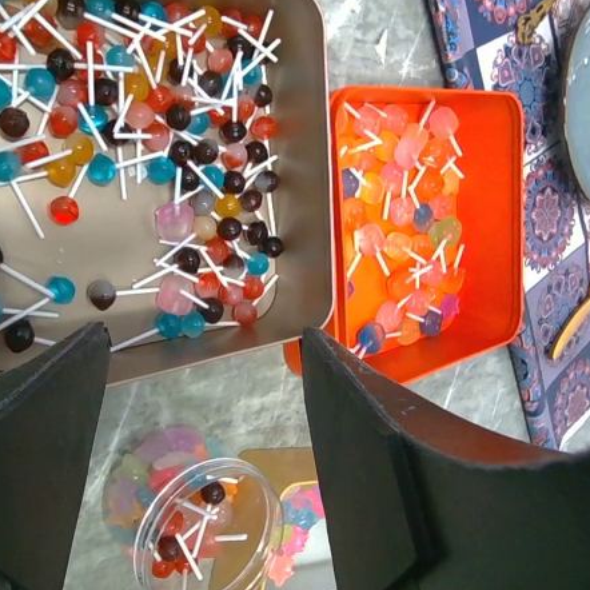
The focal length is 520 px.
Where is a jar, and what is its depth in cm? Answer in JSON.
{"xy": [183, 505], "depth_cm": 27.7}
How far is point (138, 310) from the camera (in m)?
0.293
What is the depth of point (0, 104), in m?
0.238
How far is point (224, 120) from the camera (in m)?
0.298
